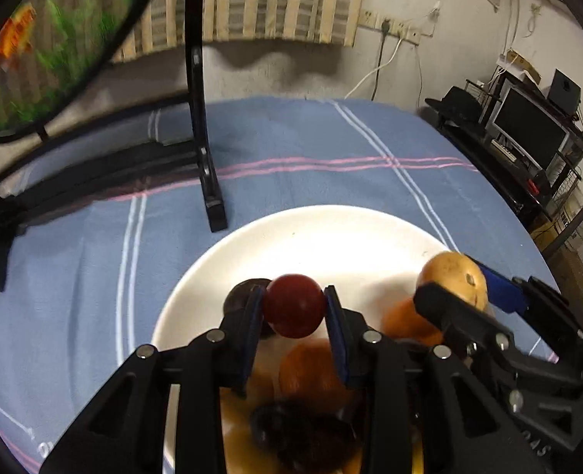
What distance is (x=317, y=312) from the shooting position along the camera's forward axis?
0.11m

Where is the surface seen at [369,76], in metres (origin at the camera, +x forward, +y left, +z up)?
(0.772, -0.322, 0.656)

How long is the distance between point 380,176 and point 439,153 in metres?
0.16

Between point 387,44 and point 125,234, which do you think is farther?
point 387,44

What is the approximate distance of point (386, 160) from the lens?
0.27 metres

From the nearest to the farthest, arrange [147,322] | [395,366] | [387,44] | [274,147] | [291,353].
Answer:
[395,366]
[291,353]
[147,322]
[274,147]
[387,44]

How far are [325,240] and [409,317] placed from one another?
8.8cm

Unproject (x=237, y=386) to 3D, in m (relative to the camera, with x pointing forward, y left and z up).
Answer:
(0.067, 0.018, -0.050)

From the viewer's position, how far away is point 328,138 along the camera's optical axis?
29.3 centimetres

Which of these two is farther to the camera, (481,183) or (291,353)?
(481,183)

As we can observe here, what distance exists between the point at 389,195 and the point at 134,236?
0.873 feet

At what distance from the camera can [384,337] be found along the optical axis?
7.6cm

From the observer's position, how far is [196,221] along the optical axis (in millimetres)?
214

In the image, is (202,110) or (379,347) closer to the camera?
(379,347)

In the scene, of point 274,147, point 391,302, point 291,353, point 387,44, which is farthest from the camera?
point 387,44

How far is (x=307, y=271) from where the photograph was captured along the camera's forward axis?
0.18 metres

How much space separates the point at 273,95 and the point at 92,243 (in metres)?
0.82

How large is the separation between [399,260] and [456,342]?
4.80 inches

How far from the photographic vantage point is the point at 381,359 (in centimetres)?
6.6

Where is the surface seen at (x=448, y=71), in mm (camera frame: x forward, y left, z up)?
(781, -803, 842)

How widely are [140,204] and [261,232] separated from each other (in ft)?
0.50

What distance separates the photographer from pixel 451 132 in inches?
32.39

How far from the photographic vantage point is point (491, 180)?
2.121 feet
